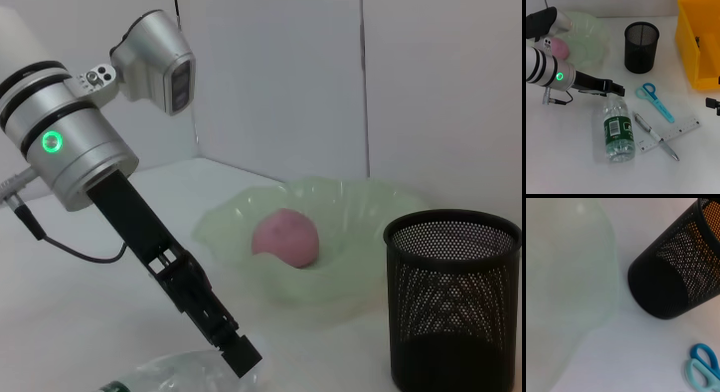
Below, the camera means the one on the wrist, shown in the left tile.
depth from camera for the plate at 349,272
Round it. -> 50 cm
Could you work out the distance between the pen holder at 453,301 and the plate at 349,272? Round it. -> 16 cm
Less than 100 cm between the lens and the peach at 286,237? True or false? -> True
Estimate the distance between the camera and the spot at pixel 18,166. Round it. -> 86 cm
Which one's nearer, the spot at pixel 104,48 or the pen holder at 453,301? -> The pen holder at 453,301
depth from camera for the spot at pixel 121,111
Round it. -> 92 cm
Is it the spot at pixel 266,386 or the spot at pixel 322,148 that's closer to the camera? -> The spot at pixel 266,386
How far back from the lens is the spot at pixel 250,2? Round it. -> 77 cm
